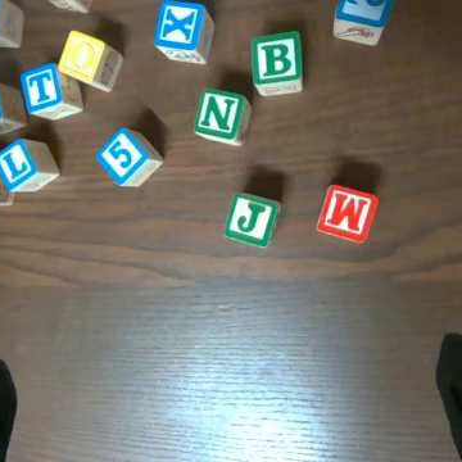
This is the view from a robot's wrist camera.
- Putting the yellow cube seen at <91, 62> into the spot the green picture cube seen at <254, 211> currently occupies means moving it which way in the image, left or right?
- right
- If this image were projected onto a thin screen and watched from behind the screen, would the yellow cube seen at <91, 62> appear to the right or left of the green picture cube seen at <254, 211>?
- right
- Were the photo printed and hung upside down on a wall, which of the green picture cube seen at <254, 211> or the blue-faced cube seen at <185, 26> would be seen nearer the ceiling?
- the green picture cube
